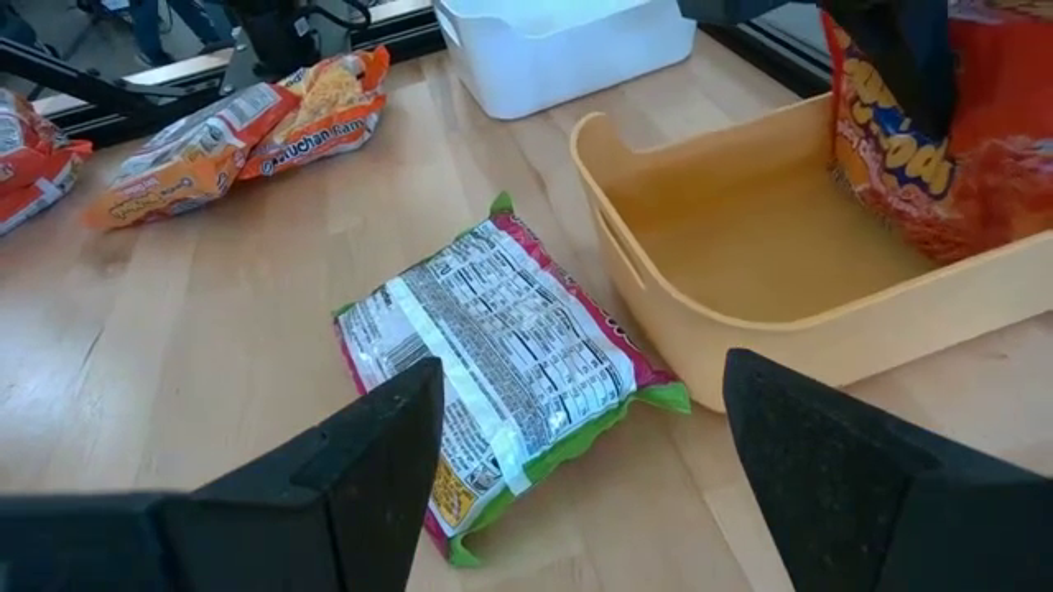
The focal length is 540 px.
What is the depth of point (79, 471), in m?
0.251
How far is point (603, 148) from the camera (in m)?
0.251
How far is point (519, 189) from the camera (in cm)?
34.9
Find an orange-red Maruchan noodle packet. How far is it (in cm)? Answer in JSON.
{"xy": [176, 175], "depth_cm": 35.5}
